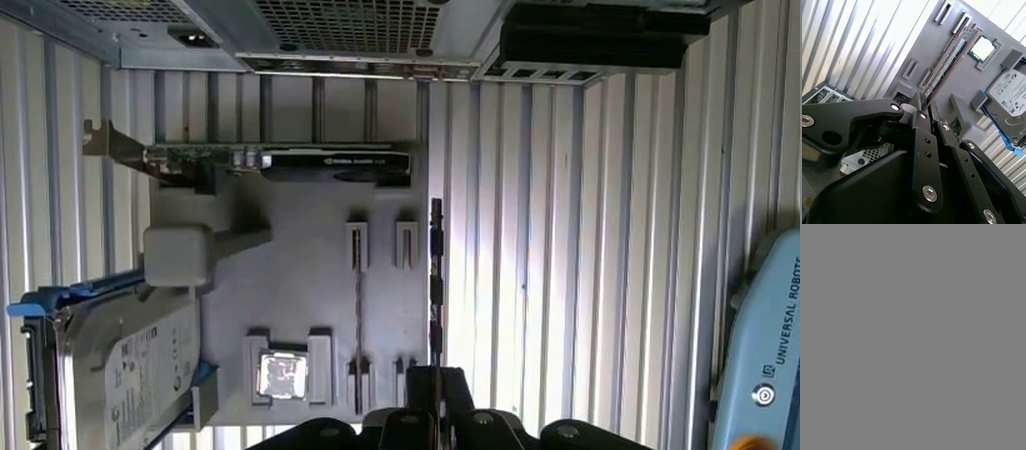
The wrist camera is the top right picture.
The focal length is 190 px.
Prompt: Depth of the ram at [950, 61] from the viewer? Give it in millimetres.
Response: Roughly 138 millimetres.

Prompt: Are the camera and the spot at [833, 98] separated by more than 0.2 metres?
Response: yes

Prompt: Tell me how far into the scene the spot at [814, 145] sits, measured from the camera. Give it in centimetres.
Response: 6.0 centimetres, roughly.

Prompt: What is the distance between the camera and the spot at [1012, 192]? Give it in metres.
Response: Close to 0.088 metres.

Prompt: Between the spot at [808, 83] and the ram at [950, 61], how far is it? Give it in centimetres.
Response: It comes to 34.0 centimetres.

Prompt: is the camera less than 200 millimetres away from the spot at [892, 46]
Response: no

